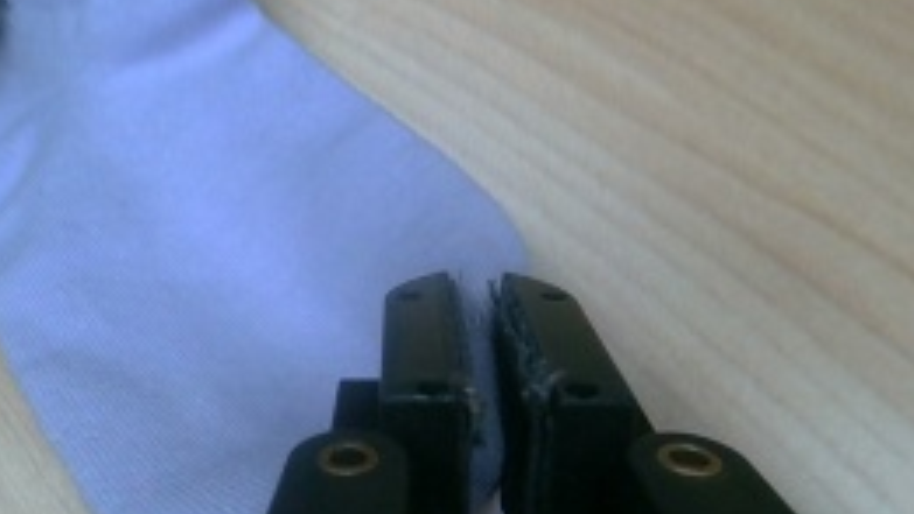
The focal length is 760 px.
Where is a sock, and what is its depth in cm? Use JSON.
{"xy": [183, 204], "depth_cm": 16.4}
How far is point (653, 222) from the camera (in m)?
0.162
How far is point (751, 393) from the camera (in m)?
0.149
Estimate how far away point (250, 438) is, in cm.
13.4
